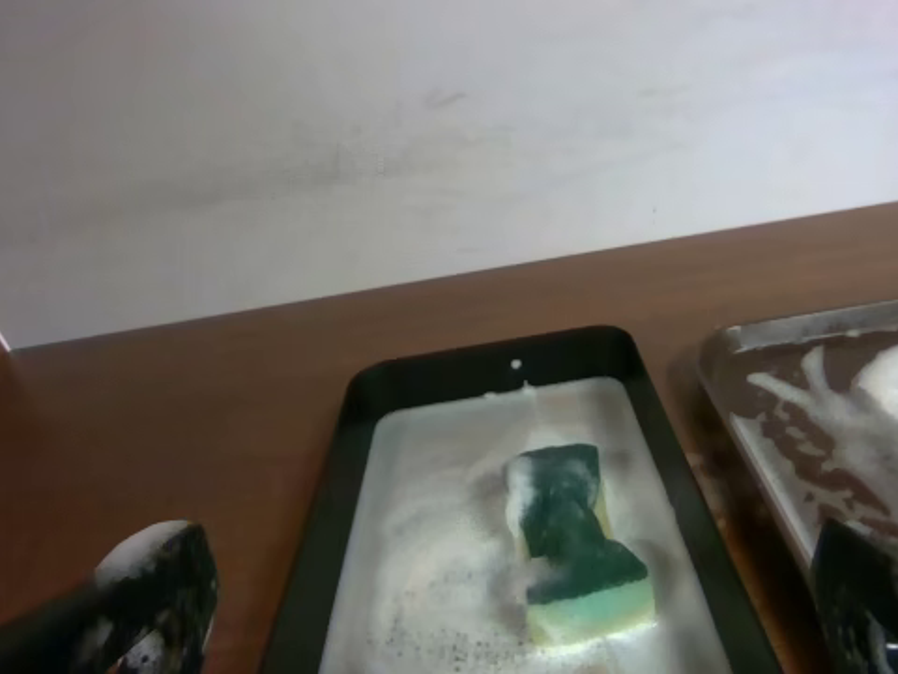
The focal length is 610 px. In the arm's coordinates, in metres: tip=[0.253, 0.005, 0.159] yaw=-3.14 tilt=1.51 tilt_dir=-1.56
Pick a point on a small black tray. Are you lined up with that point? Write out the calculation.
Small black tray: at (588, 352)
Spot straight below the gripper: below the image
Error right in the image ≈ 0.026 m
Error up in the image ≈ 0.287 m
Image right, in the arm's axes = (cos(yaw), sin(yaw)) = (cos(-3.14), sin(-3.14)) = (-1.000, -0.002)
Image up, in the arm's axes = (-sin(yaw), cos(yaw)) = (0.002, -1.000)
Move = error right × image right + error up × image up = 0.026 × (-1.000, -0.002) + 0.287 × (0.002, -1.000) = (-0.025, -0.287) m
New position = tip + move = (0.253, 0.005) + (-0.025, -0.287) = (0.228, -0.282) m
Distance to move = √((-0.025)² + (-0.287)²) = 0.288 m
Lined up (within 0.02 m)? 0.288 ≥ 0.02, so no
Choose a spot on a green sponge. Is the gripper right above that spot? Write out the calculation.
Green sponge: at (588, 596)
Spot straight below the gripper: below the image
Error right in the image ≈ 0.007 m
Error up in the image ≈ 0.096 m
Image right, in the arm's axes = (cos(yaw), sin(yaw)) = (cos(-3.14), sin(-3.14)) = (-1.000, -0.002)
Image up, in the arm's axes = (-sin(yaw), cos(yaw)) = (0.002, -1.000)
Move = error right × image right + error up × image up = 0.007 × (-1.000, -0.002) + 0.096 × (0.002, -1.000) = (-0.007, -0.096) m
New position = tip + move = (0.253, 0.005) + (-0.007, -0.096) = (0.246, -0.091) m
Distance to move = √((-0.007)² + (-0.096)²) = 0.096 m
Lined up (within 0.02 m)? 0.096 ≥ 0.02, so no
